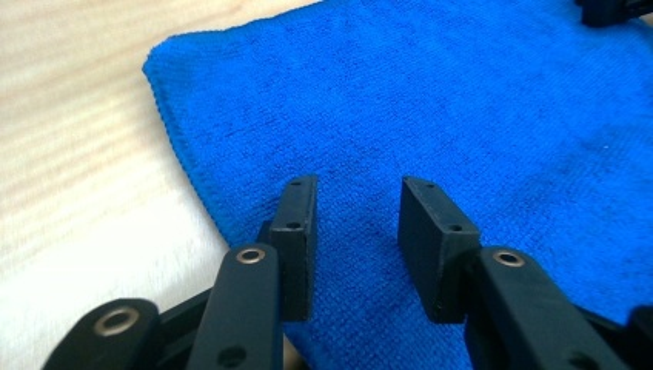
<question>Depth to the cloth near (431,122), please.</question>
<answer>14.1 centimeters</answer>
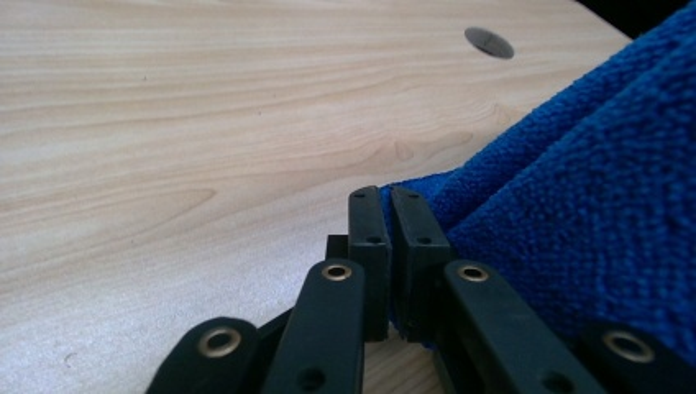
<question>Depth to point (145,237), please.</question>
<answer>13.8 centimeters</answer>
